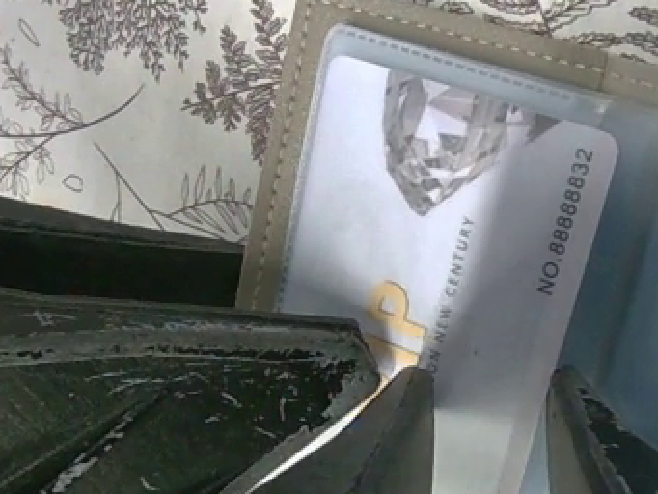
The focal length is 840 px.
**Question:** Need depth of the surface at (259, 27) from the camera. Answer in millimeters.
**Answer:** It's about 182 mm away.

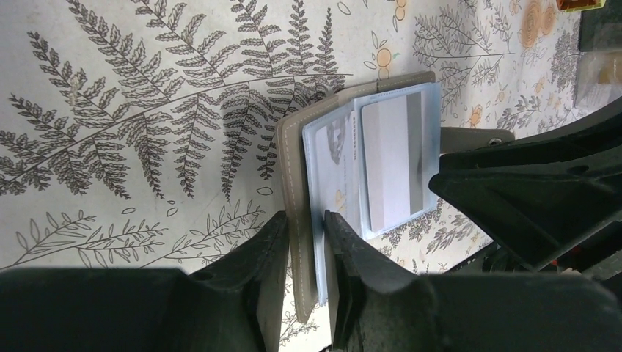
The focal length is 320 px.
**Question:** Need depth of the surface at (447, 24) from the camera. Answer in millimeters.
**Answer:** It's about 224 mm away.

